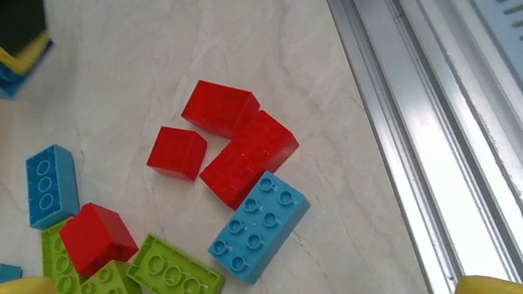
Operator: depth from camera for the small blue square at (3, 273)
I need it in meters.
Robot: 0.297 m.
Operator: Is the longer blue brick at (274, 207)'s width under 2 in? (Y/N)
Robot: Y.
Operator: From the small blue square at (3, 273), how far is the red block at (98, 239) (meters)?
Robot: 0.098 m.
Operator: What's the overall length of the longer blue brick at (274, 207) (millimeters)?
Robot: 62 mm.
